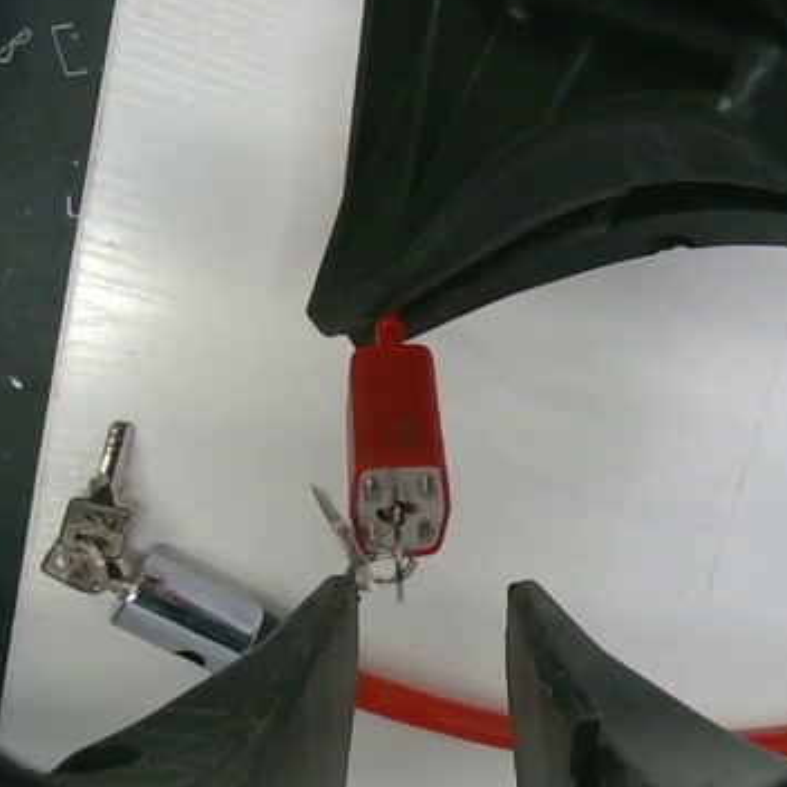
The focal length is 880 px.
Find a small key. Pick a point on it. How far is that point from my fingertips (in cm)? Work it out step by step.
Where the fingertips would meet: pixel (430, 602), depth ≈ 14.9 cm
Small key: pixel (97, 522), depth ≈ 25.1 cm
Ahead = object depth - fingertip depth = 25.1 - 14.9 = 10.2 cm
Right of the fingertips ≈ -9.6 cm
Down from the fingertips ≈ -1.0 cm
Distance = √(ahead² + right² + down²) = √(10.2² + (-9.6)² + (-1.0)²) = 14.0 cm
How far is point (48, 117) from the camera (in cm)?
25.0
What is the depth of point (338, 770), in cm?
12.8
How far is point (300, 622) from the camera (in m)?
0.12
